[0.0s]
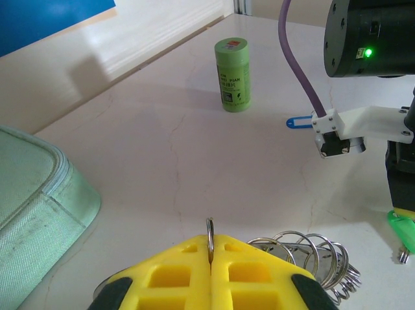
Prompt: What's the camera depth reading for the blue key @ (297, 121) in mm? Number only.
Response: 389

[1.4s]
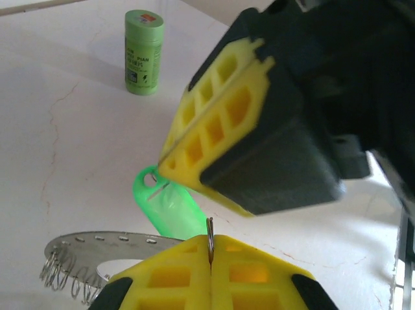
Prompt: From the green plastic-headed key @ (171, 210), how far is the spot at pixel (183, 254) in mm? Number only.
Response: 38

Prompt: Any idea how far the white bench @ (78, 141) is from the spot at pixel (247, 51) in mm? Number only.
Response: 290

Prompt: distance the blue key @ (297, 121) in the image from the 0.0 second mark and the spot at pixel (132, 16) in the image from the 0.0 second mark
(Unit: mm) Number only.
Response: 441

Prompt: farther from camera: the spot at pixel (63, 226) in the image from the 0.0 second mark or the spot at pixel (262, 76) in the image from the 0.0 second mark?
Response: spot at pixel (262, 76) in the image from the 0.0 second mark

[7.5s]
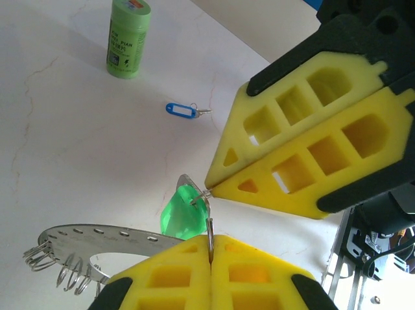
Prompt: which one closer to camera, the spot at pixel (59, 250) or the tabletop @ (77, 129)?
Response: spot at pixel (59, 250)

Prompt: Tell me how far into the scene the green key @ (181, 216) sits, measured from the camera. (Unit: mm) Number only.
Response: 124

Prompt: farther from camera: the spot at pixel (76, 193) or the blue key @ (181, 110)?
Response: blue key @ (181, 110)

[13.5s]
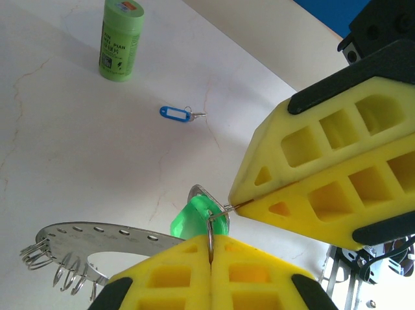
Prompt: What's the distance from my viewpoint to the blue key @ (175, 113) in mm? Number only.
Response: 399

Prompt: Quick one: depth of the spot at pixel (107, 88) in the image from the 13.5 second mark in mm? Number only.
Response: 377

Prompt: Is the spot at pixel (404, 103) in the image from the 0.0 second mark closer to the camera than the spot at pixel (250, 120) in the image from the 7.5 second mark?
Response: No

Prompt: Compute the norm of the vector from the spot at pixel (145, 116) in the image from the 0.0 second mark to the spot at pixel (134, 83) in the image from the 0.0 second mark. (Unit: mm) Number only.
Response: 131

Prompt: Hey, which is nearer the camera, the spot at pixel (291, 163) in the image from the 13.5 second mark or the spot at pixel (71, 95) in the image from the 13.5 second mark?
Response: spot at pixel (291, 163) in the image from the 13.5 second mark

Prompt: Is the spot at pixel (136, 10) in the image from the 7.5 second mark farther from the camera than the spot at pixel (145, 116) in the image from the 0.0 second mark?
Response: No

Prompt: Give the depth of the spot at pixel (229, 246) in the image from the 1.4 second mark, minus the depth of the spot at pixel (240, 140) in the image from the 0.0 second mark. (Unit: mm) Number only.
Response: -303

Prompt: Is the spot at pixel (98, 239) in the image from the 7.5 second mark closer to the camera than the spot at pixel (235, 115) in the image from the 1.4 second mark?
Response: No

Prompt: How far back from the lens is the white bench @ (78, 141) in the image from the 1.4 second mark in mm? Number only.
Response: 311

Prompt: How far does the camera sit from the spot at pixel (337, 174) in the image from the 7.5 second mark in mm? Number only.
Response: 73

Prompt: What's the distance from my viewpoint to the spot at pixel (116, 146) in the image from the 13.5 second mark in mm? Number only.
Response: 327

